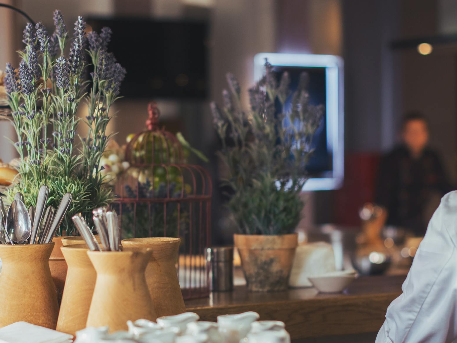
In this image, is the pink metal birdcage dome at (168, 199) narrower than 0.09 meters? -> no
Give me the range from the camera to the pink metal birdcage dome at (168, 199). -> roughly 2.193 meters
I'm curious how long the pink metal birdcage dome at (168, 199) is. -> roughly 0.466 meters
